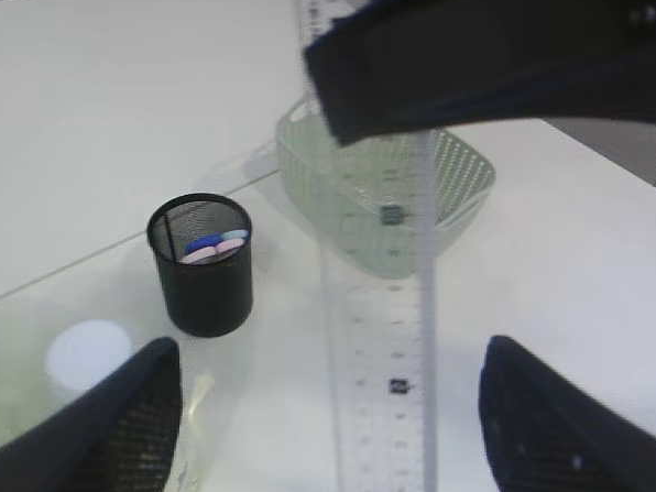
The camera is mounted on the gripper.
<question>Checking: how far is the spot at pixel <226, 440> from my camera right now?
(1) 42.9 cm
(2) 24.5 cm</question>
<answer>(1) 42.9 cm</answer>
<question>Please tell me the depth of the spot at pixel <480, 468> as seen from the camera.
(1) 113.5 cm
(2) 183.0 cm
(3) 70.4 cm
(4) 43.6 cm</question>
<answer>(4) 43.6 cm</answer>
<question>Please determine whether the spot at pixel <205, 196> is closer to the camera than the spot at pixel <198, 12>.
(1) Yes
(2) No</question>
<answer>(1) Yes</answer>
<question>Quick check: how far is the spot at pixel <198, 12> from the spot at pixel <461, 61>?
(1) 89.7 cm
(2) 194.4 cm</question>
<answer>(1) 89.7 cm</answer>
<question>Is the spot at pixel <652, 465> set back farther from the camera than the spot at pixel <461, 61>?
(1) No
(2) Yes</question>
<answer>(1) No</answer>
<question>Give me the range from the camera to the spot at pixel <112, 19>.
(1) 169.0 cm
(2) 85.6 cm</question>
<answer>(2) 85.6 cm</answer>
